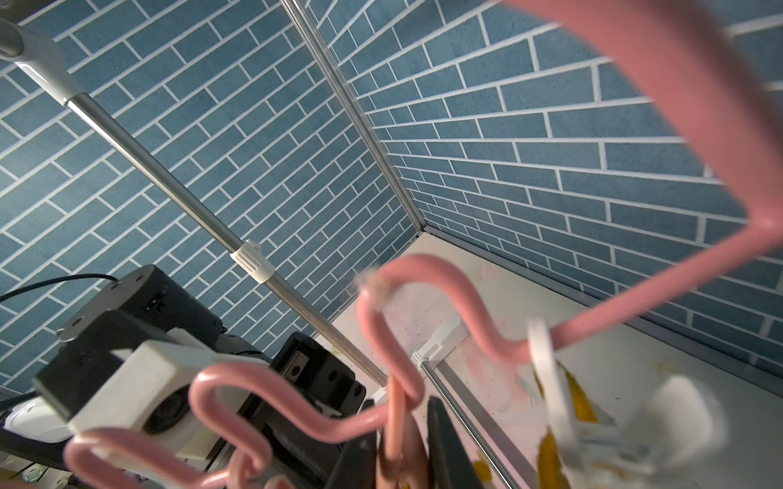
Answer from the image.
[INFO] distance from camera to the pink clip near [392, 417] (cm): 7.2
